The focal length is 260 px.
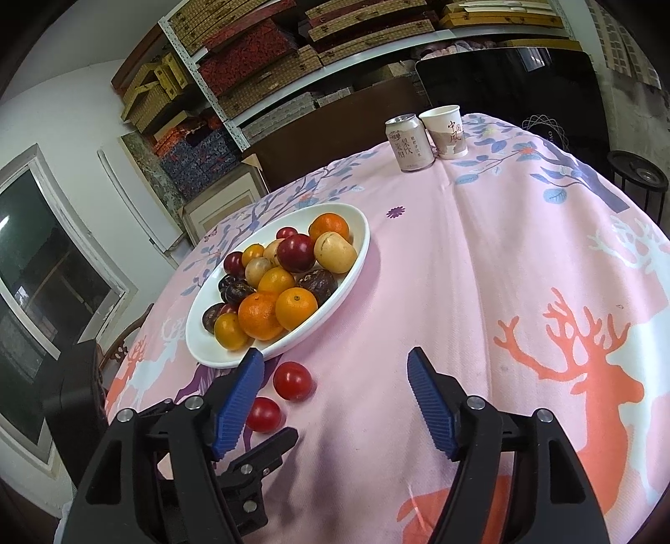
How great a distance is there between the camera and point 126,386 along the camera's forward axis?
1.047 ft

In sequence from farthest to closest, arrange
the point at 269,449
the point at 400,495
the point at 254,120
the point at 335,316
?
the point at 254,120
the point at 335,316
the point at 269,449
the point at 400,495

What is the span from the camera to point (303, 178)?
631mm

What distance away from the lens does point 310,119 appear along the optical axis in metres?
0.994

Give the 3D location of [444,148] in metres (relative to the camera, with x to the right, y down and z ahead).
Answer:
(0.176, -0.225, 0.353)

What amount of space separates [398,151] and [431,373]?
0.383 metres

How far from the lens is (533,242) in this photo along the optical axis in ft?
0.555

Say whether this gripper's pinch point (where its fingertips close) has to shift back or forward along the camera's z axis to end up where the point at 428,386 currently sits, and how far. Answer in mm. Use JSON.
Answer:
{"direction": "back", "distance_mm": 39}

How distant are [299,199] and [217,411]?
50.2 cm

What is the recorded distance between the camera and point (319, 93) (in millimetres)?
994

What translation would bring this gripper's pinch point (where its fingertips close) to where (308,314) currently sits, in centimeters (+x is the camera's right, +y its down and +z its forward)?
(-2.3, -1.4, 7.0)

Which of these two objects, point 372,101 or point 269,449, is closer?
point 269,449

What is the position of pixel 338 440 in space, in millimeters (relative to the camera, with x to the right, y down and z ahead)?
(1, 104, 151)

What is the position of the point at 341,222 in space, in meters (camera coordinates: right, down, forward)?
(0.005, -0.068, 0.273)

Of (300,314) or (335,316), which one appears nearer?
(300,314)

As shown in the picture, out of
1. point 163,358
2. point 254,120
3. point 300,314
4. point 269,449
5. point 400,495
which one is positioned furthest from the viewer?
point 254,120

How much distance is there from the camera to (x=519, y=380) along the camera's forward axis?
11.6 cm

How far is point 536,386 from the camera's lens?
4.17 inches

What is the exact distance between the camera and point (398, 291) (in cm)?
22.3

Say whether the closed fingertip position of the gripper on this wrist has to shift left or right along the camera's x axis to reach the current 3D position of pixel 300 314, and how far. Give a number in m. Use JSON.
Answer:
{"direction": "left", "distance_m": 0.029}

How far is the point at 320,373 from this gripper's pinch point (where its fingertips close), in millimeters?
78

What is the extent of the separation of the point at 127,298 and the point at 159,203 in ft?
2.052

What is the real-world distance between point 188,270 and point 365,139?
2.985 feet

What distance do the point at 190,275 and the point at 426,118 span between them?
0.570 metres

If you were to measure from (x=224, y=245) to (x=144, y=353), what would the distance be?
0.295 meters

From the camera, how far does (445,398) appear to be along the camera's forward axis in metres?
0.078

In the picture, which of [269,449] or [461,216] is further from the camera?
[461,216]
